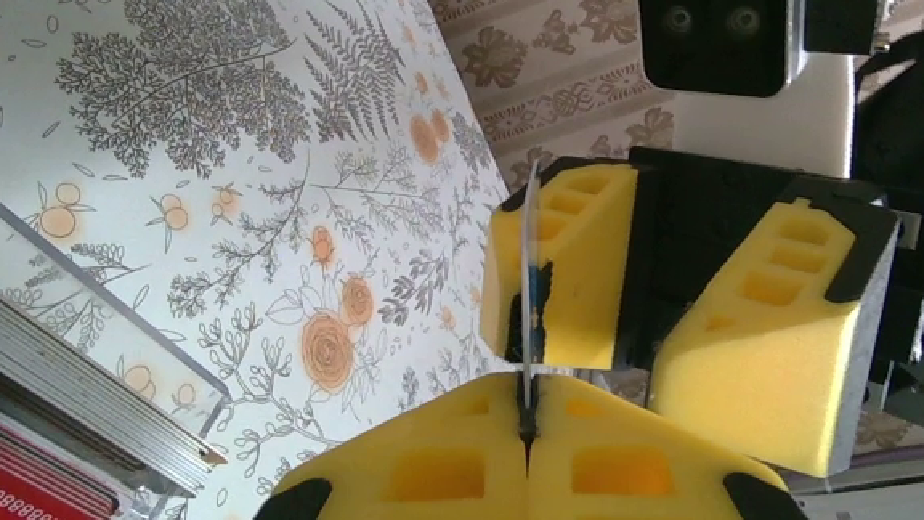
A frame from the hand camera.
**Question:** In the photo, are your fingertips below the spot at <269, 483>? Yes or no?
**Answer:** no

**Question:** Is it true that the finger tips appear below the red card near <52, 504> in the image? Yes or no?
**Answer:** no

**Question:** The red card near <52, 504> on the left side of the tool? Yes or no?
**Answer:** yes

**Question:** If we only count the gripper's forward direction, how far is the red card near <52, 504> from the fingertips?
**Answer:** approx. 1.8 cm

